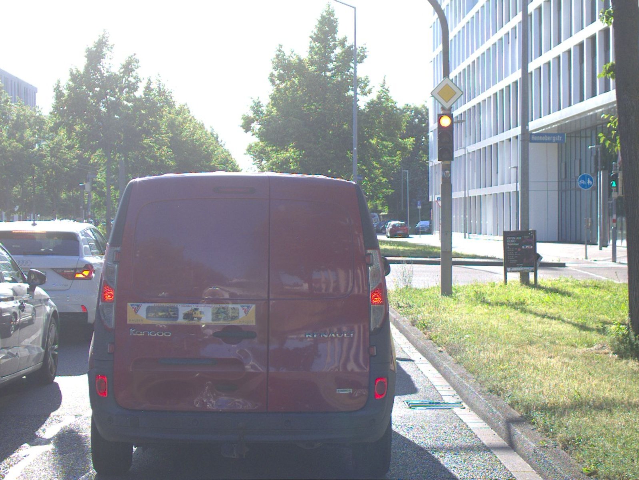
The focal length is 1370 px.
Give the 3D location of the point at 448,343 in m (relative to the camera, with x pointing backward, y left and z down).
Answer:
(-15.33, -1.45, 1.14)

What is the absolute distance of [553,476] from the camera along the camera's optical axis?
8.15m

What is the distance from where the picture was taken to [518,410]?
33.8ft

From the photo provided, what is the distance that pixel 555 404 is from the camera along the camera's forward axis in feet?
33.7

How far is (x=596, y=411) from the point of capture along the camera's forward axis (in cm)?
985

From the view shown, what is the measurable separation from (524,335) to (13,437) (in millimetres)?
8039

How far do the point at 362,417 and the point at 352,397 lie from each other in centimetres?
13

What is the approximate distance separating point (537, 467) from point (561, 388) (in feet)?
8.39

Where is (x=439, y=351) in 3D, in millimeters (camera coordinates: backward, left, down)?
(-14801, -1299, 1198)

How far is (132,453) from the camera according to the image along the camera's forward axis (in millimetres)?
7780

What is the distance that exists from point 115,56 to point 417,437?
200ft

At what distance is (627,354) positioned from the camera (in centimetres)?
1358

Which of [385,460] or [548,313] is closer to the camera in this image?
[385,460]

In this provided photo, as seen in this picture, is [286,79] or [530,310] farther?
[286,79]

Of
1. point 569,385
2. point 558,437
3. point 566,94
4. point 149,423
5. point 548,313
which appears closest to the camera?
point 149,423

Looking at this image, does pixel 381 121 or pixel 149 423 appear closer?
pixel 149 423

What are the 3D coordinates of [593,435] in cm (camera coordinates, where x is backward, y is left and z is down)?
(-884, -177, 125)

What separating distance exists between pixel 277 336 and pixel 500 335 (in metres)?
8.79

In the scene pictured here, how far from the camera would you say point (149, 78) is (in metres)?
68.7

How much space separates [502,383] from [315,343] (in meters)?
4.30

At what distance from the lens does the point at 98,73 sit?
68763 mm

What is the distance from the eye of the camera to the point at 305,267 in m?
7.48

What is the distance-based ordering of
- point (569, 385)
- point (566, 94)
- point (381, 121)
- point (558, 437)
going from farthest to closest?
point (566, 94) → point (381, 121) → point (569, 385) → point (558, 437)
